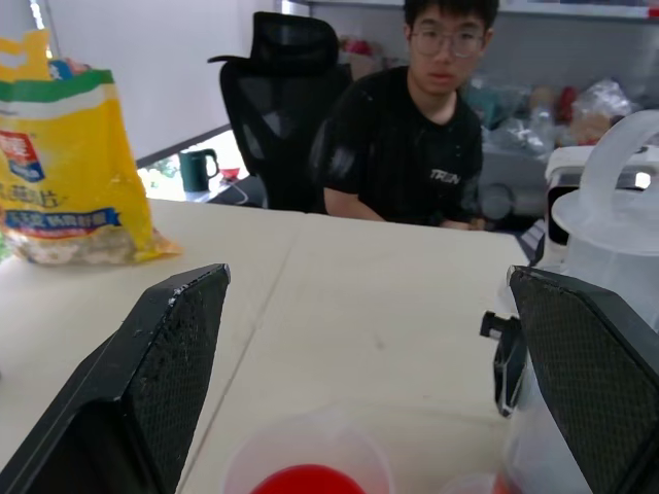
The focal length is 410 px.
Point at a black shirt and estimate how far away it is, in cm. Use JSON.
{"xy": [420, 154], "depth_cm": 94.0}
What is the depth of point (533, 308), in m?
0.09
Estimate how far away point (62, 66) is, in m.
0.43
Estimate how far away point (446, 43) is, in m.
0.82
